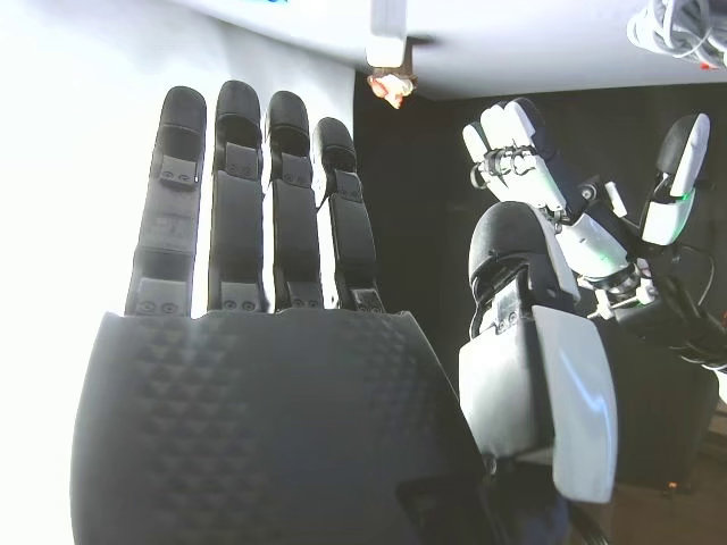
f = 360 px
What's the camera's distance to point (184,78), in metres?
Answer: I'd say 0.421 m.
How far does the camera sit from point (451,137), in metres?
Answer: 0.752 m or so.
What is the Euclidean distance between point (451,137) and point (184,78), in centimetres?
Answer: My estimate is 52.1 cm.
